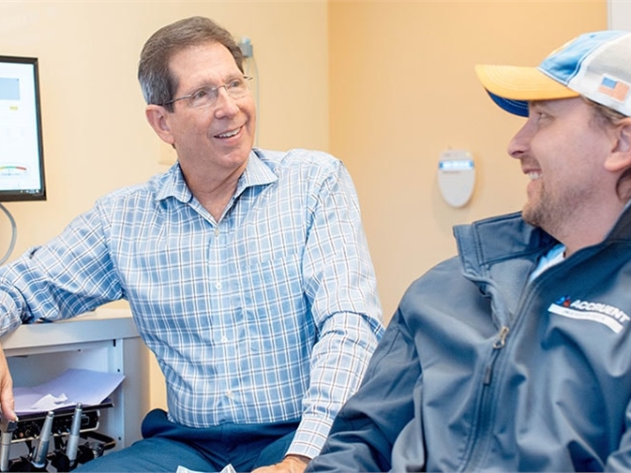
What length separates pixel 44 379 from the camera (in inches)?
78.1

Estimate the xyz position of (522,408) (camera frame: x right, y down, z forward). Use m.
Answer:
(0.25, 0.20, 1.09)

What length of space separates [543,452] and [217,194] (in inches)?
35.0

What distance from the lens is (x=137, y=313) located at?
1751 mm

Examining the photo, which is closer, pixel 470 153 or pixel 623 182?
pixel 623 182

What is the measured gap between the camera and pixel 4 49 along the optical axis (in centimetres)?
227

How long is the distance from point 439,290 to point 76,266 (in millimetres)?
781

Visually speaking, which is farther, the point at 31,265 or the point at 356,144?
the point at 356,144

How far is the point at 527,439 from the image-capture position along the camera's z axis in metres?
1.07

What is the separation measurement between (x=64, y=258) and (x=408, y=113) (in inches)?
50.9

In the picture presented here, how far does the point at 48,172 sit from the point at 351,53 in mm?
1067

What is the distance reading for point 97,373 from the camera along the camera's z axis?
1.84 m

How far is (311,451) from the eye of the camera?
1.39 m

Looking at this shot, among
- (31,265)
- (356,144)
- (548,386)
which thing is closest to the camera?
(548,386)

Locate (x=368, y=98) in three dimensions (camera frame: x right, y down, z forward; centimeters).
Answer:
(16, -43, 285)

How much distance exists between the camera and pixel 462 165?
2.52 metres

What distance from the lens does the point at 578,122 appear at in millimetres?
1203

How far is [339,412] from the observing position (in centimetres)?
130

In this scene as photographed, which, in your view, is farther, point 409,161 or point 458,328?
point 409,161

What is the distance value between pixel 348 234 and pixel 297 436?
15.6 inches

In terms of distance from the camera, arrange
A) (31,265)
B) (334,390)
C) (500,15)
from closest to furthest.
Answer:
(334,390), (31,265), (500,15)

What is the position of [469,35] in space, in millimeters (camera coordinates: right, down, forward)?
(421, -552, 2526)

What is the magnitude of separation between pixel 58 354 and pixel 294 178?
0.69 metres
